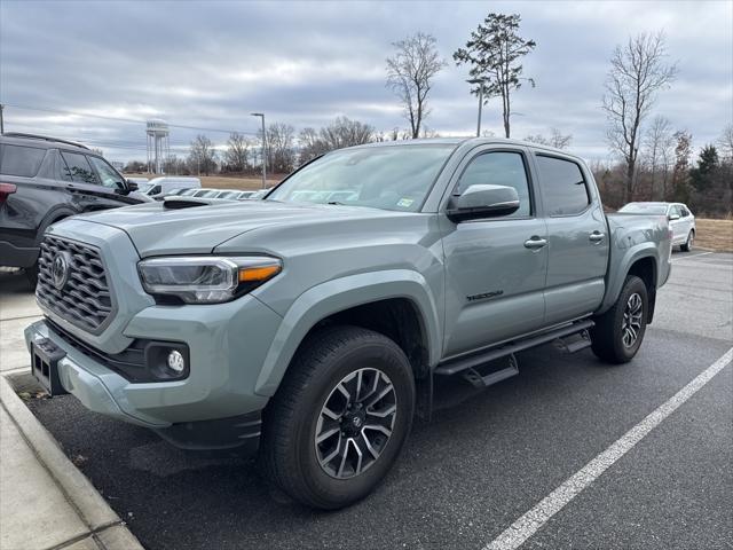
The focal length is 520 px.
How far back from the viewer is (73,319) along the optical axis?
2.48 m

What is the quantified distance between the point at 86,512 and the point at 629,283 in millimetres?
4582

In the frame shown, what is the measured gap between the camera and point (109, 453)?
3.14 metres

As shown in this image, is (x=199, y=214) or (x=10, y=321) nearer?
(x=199, y=214)

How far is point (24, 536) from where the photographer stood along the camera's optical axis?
7.55 ft

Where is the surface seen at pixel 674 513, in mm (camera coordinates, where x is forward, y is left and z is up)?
(2686, -1580, -1227)

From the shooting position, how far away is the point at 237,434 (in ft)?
7.24

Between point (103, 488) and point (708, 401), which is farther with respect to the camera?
point (708, 401)

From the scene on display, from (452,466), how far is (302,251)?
1679mm

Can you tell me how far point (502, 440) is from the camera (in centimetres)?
347

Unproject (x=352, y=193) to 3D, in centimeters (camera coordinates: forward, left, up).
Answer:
(341, 9, 53)

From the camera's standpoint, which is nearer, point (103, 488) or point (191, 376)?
point (191, 376)

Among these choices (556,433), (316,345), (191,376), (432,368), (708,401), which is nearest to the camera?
(191,376)

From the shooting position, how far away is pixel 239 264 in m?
2.14

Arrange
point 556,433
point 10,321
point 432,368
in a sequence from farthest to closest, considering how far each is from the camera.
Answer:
point 10,321
point 556,433
point 432,368

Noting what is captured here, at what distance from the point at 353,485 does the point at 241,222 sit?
1.41 m

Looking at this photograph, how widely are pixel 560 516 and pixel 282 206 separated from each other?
2221 millimetres

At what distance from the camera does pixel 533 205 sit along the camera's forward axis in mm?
3826

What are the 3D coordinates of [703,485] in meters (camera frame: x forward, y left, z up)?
(2.98, -1.92, -1.20)

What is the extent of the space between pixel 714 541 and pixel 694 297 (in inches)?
318

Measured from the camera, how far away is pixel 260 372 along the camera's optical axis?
216 cm

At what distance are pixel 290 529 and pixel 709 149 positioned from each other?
69.9 metres

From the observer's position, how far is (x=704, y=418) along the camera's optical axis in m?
3.90
